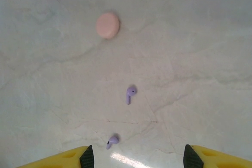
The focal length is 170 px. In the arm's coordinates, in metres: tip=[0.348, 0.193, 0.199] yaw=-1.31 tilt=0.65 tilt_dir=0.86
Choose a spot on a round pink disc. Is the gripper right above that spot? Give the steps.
Round pink disc: at (107, 24)
Where the gripper would land: (186, 119)
Error right in the image: about -0.135 m
Error up in the image: about 0.174 m
Image right, in the arm's axes = (cos(yaw), sin(yaw)) = (cos(-1.31), sin(-1.31)) = (0.258, -0.966)
Image up, in the arm's axes = (-sin(yaw), cos(yaw)) = (0.966, 0.258)
Move = error right * image right + error up * image up = -0.135 * (0.258, -0.966) + 0.174 * (0.966, 0.258) = (0.133, 0.175) m
Goal = tip + move = (0.348, 0.193) + (0.133, 0.175) = (0.481, 0.368) m
Length of the move = sqrt(0.133^2 + 0.175^2) = 0.220 m
Lined up (within 0.02 m)? 0.220 >= 0.02, so no
